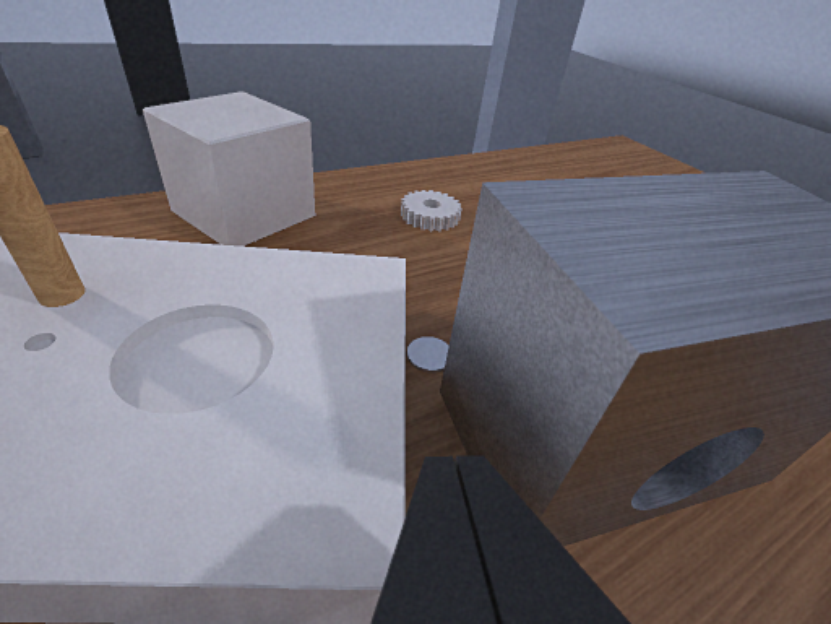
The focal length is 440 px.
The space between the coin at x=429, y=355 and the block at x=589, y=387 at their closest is 0.9 centimeters.
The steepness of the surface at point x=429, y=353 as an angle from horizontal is 0°.
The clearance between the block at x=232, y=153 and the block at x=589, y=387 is 13.5 centimeters.
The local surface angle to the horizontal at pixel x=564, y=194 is 0°.
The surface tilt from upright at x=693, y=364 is 0°.
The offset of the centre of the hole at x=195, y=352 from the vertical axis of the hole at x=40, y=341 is 4.8 centimeters.
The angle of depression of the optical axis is 40°.
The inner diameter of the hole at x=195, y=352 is 4.8 centimeters.
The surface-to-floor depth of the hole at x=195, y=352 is 0.6 centimeters.
